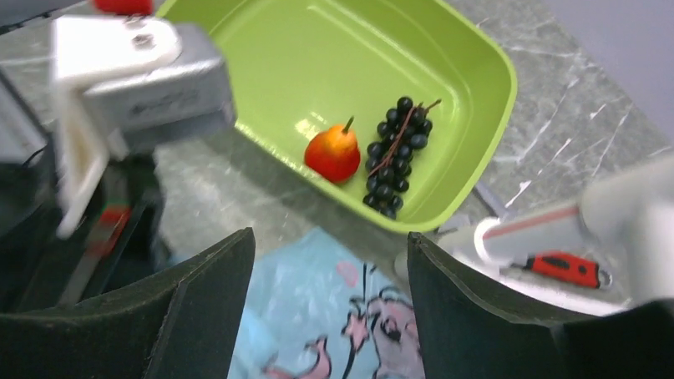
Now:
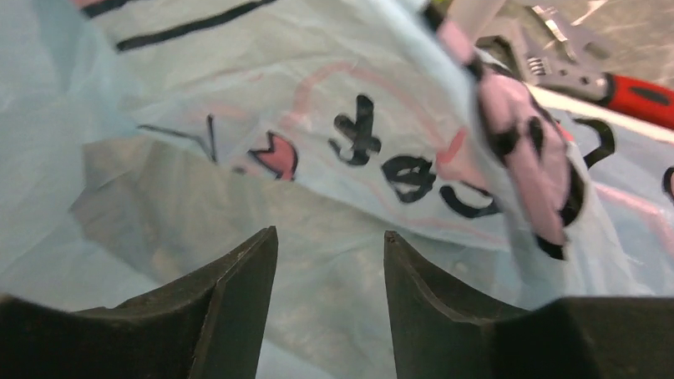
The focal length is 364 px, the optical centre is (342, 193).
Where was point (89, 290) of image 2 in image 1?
out of view
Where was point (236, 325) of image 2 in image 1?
on the gripper
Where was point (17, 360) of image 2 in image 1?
on the gripper
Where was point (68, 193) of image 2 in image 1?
hidden
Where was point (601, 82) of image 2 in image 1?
[526, 257]
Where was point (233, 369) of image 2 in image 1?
on the gripper
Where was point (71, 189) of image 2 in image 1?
hidden
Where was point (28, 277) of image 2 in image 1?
out of view
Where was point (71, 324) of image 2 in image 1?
on the gripper
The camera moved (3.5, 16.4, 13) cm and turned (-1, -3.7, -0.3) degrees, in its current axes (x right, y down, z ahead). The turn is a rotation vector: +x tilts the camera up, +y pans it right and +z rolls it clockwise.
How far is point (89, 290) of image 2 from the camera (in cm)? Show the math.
Match in image 1: out of view, so can't triangulate
Depth by eye ≈ 20.4 cm
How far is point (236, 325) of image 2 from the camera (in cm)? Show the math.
Match in image 1: it moves with the camera, so can't triangulate
Depth by eye ≈ 9.3 cm
